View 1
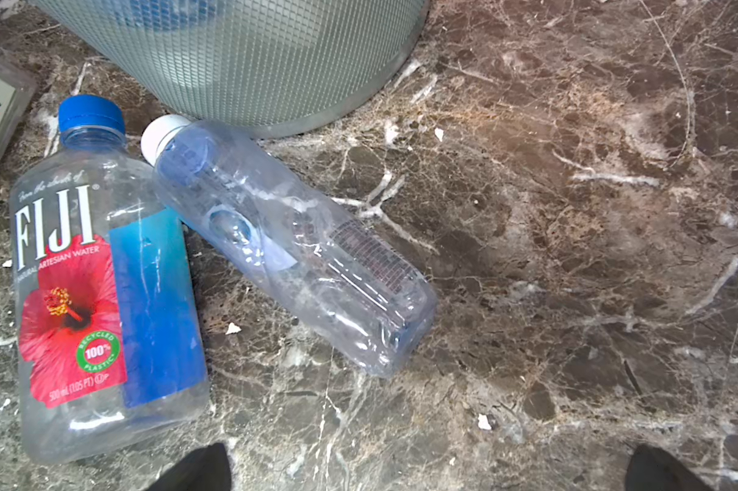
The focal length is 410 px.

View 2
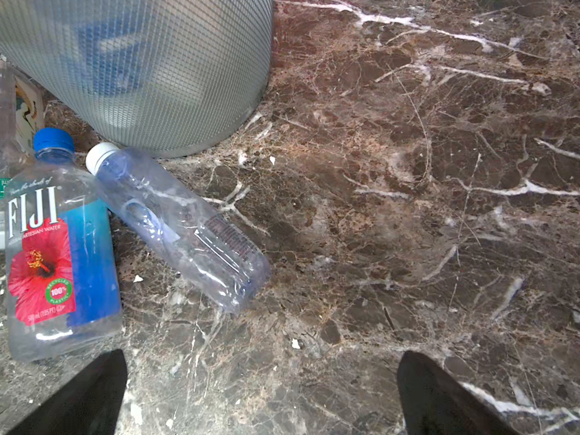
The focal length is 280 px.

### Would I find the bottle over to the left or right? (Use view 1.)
left

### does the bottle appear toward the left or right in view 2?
left

